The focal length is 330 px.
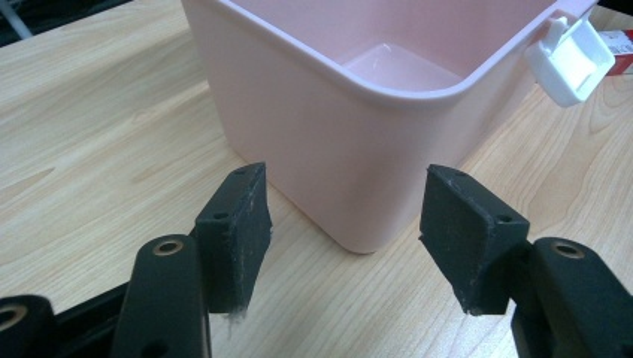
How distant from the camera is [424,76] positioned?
30.8cm

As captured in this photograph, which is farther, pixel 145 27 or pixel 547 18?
pixel 145 27

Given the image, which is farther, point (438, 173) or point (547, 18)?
point (547, 18)

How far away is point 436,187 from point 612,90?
0.327 m

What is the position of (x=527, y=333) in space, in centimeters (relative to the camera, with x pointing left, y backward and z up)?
(-4.4, -6.7, -3.2)

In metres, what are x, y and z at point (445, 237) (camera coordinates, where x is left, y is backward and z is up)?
(-0.036, -0.090, -0.016)

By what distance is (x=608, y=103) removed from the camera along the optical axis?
0.943 ft

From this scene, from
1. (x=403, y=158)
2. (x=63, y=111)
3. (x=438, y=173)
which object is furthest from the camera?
(x=63, y=111)

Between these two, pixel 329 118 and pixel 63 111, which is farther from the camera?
pixel 63 111

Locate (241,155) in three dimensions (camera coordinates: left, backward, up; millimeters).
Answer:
(56, -239, 17)

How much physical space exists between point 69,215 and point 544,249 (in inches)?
10.21

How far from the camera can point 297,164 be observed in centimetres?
17.5

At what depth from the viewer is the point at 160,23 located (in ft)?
1.184

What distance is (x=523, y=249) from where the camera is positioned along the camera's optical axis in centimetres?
7.3

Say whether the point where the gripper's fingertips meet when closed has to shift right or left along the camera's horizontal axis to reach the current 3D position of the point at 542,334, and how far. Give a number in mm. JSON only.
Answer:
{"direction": "right", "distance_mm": 35}

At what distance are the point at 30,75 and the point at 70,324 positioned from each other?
0.353 m

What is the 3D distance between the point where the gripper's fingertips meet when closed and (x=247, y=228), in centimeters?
4.2

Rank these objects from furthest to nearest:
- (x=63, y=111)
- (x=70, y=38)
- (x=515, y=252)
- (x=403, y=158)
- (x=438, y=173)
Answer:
(x=70, y=38)
(x=63, y=111)
(x=403, y=158)
(x=438, y=173)
(x=515, y=252)

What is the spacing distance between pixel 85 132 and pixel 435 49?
0.319 metres

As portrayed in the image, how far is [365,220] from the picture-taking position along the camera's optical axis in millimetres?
164

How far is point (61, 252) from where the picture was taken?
7.84 inches

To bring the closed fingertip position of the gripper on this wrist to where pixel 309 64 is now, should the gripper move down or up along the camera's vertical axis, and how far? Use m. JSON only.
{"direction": "up", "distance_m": 0.042}

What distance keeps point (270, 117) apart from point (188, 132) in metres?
0.126

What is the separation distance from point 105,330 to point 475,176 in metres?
0.238

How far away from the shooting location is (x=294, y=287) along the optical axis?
189 mm

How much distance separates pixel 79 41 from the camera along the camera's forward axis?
0.339 m

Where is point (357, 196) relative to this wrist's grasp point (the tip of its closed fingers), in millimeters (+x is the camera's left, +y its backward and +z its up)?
(-9, -38, 0)
